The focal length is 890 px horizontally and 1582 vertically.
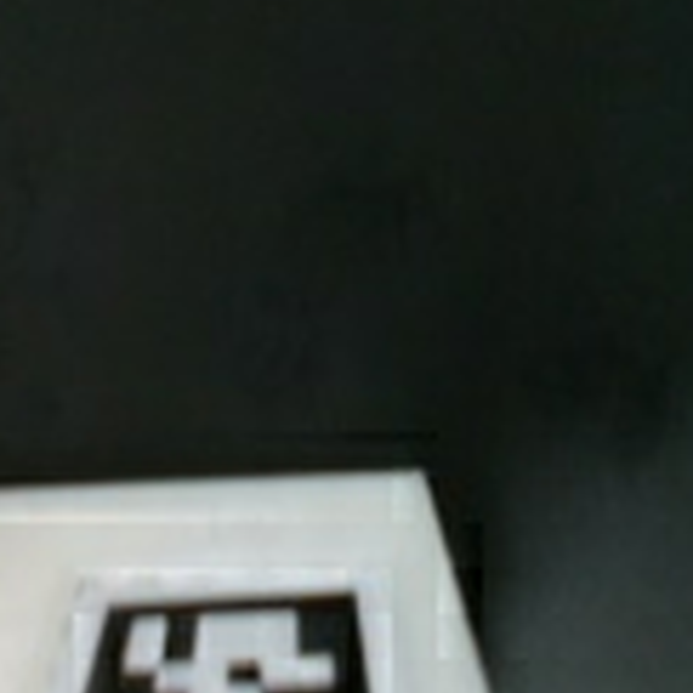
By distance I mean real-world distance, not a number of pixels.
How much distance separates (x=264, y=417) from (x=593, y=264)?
3.4 cm

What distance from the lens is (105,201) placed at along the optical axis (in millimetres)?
85

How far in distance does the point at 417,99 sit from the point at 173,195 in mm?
24

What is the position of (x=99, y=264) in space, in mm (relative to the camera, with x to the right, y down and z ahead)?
(-24, -4, 86)

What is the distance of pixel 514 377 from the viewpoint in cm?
9.0

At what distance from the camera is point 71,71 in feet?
0.273

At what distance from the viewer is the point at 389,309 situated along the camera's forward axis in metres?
0.088

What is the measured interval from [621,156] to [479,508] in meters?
0.024

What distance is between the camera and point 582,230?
8.9cm

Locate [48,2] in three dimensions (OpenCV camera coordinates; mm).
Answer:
(-27, -18, 82)

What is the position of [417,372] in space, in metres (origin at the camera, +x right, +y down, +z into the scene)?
(0.007, 0.001, 0.089)

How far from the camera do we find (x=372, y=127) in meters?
0.086

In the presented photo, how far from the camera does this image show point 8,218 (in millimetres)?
84

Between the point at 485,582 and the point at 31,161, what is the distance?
51 millimetres

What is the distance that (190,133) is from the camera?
0.085 m

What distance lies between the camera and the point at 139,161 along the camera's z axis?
8.5 centimetres

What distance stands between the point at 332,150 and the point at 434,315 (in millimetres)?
14
